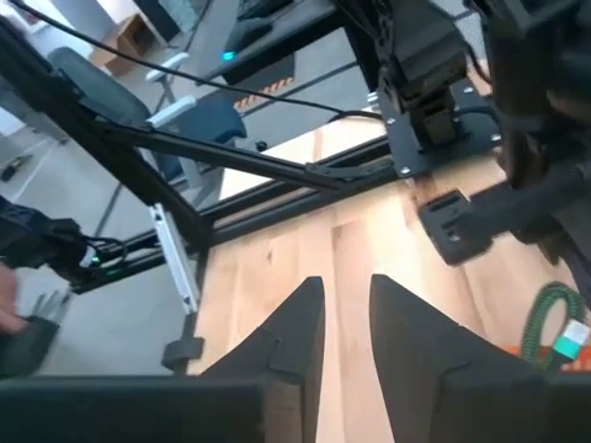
### What depth does the camera see the spot at (182, 21) at? [millimeters] A rough figure will do. Answer in a sentence.
The z-distance from the camera to the spot at (182, 21) is 4803 mm.

### Where along the depth axis is the spot at (376, 240), counting from the camera? [millimeters] A rough figure will do. Answer in a sentence.
From where the picture was taken, the spot at (376, 240) is about 464 mm away.

### depth of the spot at (185, 362)
[millimeters] A rough figure will do. Answer in a sentence.
In this image, the depth of the spot at (185, 362) is roughly 486 mm.

### Depth ordering question: the spot at (223, 155) in front of the spot at (438, 315) relative to the camera?
Nope.

### Of the spot at (240, 57) and the spot at (62, 177), which lies nearer to the camera? Answer in a sentence.
Comparing how far the spot at (240, 57) and the spot at (62, 177) are from the camera, the nearer is the spot at (240, 57).

### Quick check: how far is the spot at (376, 240) from the spot at (185, 362)? [millimeters] A rough figure will do. Answer in a sentence.
The Euclidean distance from the spot at (376, 240) to the spot at (185, 362) measures 272 mm.

